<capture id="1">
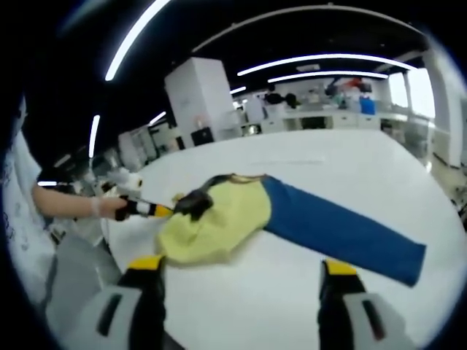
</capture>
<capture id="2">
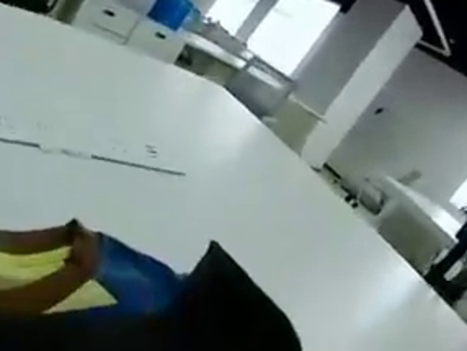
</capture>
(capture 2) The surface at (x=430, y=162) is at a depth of 420.7 cm.
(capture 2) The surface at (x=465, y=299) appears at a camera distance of 145.3 cm.
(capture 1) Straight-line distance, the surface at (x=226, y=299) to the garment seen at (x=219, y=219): 18.8 cm.
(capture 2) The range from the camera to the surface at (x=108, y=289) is 17.9 cm.
